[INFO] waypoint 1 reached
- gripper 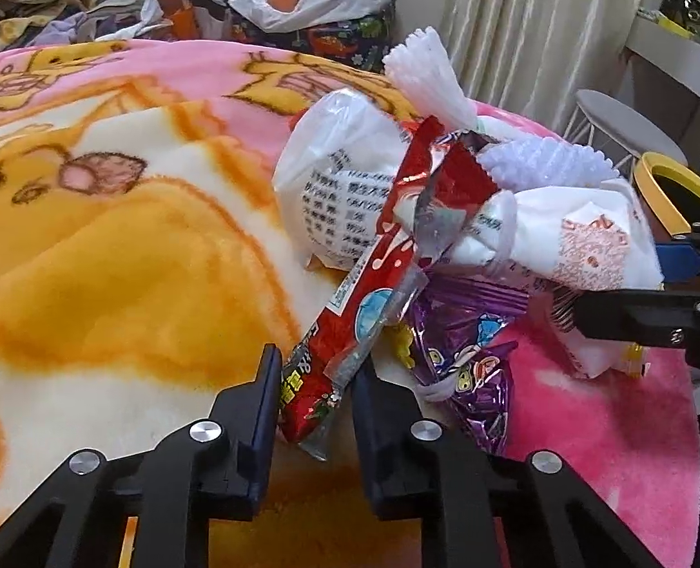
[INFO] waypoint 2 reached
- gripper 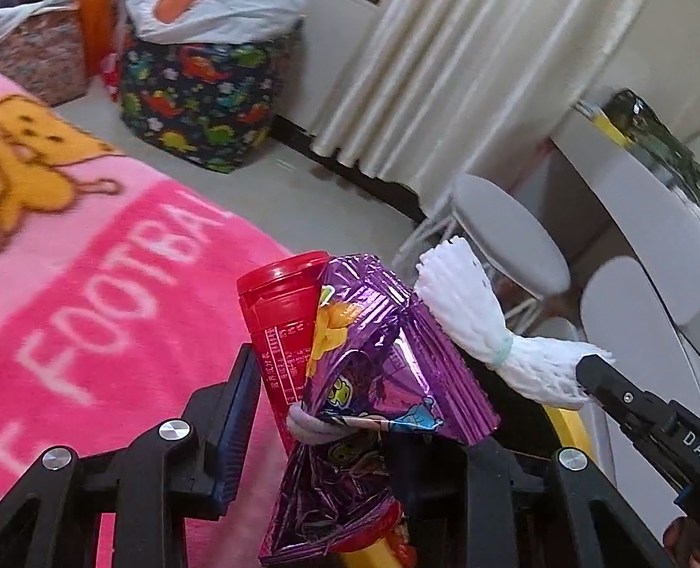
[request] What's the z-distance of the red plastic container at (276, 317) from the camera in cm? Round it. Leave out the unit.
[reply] 11
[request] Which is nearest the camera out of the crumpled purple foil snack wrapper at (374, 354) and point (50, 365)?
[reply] crumpled purple foil snack wrapper at (374, 354)
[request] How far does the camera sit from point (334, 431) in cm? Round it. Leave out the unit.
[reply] 10
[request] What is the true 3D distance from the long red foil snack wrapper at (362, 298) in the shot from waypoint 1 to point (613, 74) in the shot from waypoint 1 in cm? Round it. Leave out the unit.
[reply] 157
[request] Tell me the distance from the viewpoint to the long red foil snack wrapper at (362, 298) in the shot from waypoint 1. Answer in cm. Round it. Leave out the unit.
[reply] 10
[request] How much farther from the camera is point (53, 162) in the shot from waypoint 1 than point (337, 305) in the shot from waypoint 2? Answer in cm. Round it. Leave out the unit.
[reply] 10
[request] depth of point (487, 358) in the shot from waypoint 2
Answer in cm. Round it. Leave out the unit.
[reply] 20
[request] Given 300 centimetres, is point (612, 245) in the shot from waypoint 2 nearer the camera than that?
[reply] Yes.
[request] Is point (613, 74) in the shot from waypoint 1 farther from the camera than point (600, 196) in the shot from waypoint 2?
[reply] Yes.
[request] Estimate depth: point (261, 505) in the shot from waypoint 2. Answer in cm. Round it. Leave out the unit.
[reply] 19
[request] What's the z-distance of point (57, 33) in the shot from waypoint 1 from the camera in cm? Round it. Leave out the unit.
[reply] 75
